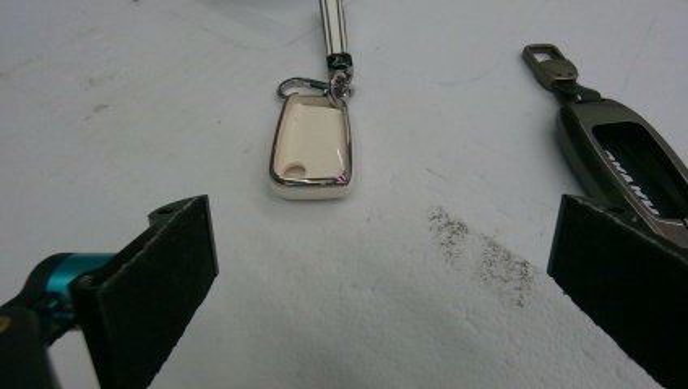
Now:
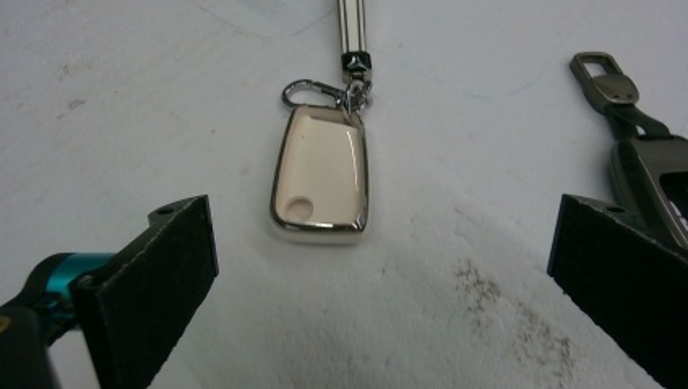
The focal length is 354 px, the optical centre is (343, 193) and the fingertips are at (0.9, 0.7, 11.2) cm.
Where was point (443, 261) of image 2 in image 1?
[419, 209]
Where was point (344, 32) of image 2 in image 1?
[328, 39]
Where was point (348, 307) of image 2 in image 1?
[338, 248]
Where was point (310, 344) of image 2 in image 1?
[307, 278]
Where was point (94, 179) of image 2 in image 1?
[118, 163]
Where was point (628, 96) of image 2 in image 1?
[569, 74]
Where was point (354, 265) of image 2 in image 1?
[343, 215]
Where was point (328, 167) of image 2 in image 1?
[318, 140]
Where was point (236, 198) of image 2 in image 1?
[239, 171]
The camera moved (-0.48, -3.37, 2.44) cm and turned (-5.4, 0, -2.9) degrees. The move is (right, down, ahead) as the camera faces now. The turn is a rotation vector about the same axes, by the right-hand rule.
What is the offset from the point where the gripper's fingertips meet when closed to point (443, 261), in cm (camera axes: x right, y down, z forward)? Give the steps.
Same point in image 1: (419, 209)
Lens distortion: small
Without the rotation = (419, 209) rotated by (5.4, 0, 2.9) degrees = (419, 179)
Disparity in y = 179 - 261 = -82 px
Pixels from centre = 179 - 193 = -14 px
Depth = (focal length × move down - pixels from centre × move ahead) / disparity = (354 × (-3.37) - (-14) × 2.44) / (-82) = (-1192.98 - (-34.16)) / (-82) = -1158.82 / (-82) = 14.1 cm
Right of the camera = (x - centre x) × depth / focal length = (443 - 343) × 14.1 / 354 = 4.0 cm
Down from the camera = (y - centre y) × depth / focal length = (261 - 193) × 14.1 / 354 = 2.7 cm
Offset = (right, down, depth) - fingertips = (4.0, 2.7, 14.1) - (0.9, 0.7, 11.2) = (3.1, 2.0, 2.9) cm
Between the fingers? no
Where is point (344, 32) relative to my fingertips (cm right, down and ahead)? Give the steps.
Same point in image 1: (328, 39)
Lens distortion: small
Without the rotation = (328, 39) rotated by (5.4, 0, 2.9) degrees = (336, -3)
Disparity in y = -3 - 32 = -35 px
Pixels from centre = -3 - 193 = -196 px
Depth = (focal length × move down - pixels from centre × move ahead) / disparity = (354 × (-3.37) - (-196) × 2.44) / (-35) = (-1192.98 - (-478.24)) / (-35) = -714.74 / (-35) = 20.4 cm
Right of the camera = (x - centre x) × depth / focal length = (344 - 343) × 20.4 / 354 = 0.1 cm
Down from the camera = (y - centre y) × depth / focal length = (32 - 193) × 20.4 / 354 = -9.3 cm
Offset = (right, down, depth) - fingertips = (0.1, -9.3, 20.4) - (0.9, 0.7, 11.2) = (-0.8, -10.0, 9.2) cm
Between the fingers? no
